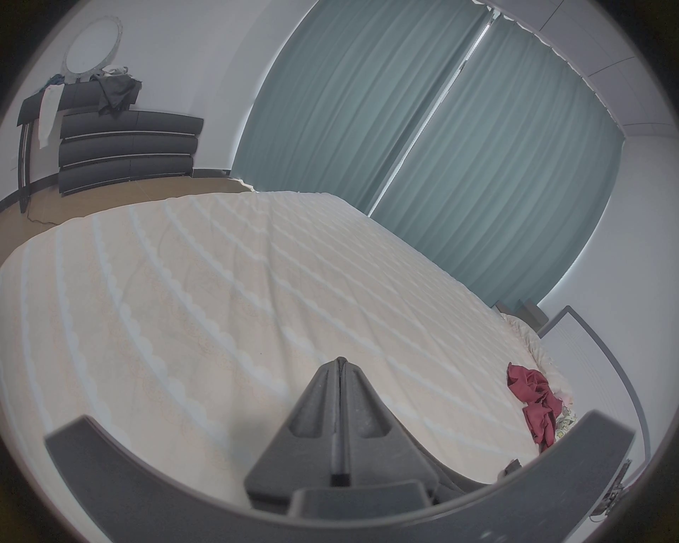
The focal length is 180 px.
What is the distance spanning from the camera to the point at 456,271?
4.492 feet

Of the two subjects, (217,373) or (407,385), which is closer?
(217,373)

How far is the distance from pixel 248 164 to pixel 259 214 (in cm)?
166.6

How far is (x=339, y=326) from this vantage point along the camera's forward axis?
11.84 inches

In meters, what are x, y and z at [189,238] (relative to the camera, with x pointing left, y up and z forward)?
(0.270, 0.060, 0.274)

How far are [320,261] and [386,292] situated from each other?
0.188m

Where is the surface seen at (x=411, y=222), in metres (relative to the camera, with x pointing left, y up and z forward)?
(-0.569, 0.378, 1.354)

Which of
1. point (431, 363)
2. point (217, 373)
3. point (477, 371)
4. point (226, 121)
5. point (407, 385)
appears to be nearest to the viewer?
point (217, 373)

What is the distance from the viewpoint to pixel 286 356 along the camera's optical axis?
213 mm

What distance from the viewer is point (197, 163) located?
1.320 m

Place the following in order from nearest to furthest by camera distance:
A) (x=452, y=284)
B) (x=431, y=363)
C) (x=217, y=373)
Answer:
(x=217, y=373) → (x=431, y=363) → (x=452, y=284)

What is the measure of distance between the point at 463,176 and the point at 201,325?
1.602 meters

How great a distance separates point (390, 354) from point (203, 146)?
6.802 feet

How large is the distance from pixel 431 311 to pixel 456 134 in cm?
132.2

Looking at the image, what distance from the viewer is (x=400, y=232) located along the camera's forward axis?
4.618ft

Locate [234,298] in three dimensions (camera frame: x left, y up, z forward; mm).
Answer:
(147, -38, 240)

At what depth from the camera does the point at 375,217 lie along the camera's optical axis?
1427mm

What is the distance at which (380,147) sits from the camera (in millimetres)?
1212

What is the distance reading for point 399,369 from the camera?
28.4 centimetres

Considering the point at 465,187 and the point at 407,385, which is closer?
the point at 407,385

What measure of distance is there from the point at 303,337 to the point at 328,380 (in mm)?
185

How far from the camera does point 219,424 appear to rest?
120 mm

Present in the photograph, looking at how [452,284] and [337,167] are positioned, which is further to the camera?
[337,167]
